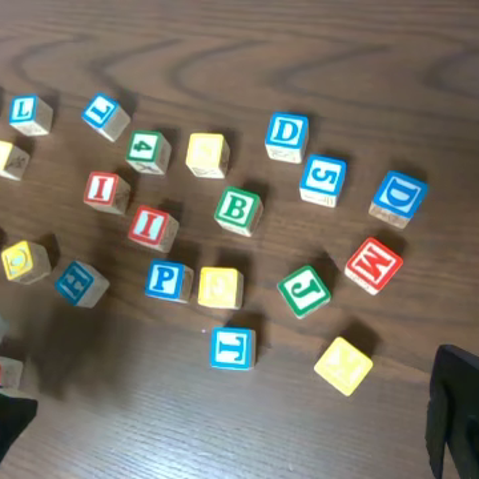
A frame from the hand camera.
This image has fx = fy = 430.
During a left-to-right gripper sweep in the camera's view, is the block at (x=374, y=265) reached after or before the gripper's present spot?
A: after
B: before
A
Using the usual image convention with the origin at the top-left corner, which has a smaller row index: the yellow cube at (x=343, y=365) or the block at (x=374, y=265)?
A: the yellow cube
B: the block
B
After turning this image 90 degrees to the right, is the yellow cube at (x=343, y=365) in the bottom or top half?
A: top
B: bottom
B
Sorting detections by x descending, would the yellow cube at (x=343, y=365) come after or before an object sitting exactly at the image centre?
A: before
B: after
A
